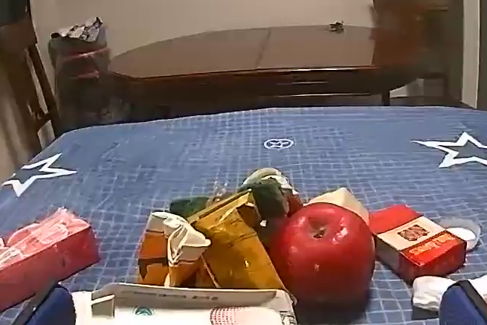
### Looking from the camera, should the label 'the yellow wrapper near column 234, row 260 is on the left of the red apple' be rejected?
no

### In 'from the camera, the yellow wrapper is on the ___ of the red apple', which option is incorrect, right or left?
right

